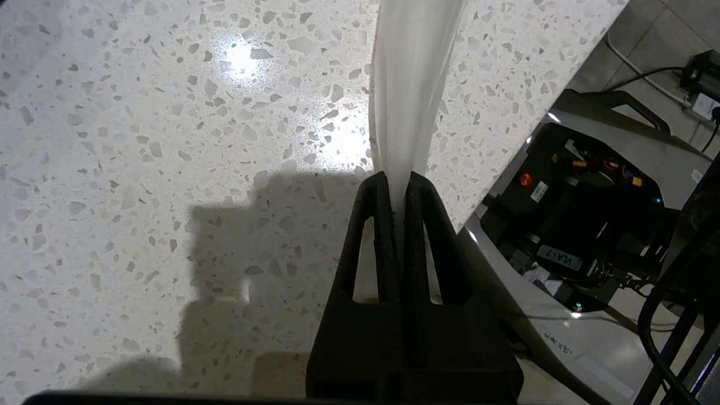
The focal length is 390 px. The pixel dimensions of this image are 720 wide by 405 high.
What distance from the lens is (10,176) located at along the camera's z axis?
4.85 inches

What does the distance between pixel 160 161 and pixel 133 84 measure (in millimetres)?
26

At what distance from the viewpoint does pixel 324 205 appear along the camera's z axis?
13.2 centimetres

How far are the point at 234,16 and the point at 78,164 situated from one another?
70 millimetres

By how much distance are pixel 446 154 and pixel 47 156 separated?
0.432ft

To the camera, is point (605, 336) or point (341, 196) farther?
point (605, 336)

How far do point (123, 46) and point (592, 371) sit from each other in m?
0.98

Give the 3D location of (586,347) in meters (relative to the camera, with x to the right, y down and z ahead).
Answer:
(0.473, 0.303, 0.795)

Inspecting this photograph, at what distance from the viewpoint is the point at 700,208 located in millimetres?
297

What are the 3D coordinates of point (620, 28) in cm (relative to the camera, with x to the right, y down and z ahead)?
(65.8, -43.9, 96.3)

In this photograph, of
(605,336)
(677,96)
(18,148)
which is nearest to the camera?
(18,148)

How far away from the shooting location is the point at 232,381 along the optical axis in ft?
0.43

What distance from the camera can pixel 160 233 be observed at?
5.02 inches

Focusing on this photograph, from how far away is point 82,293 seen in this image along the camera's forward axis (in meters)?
0.13

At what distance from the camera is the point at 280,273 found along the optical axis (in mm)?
132

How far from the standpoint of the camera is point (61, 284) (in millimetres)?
125

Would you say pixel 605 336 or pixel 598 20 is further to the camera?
pixel 605 336
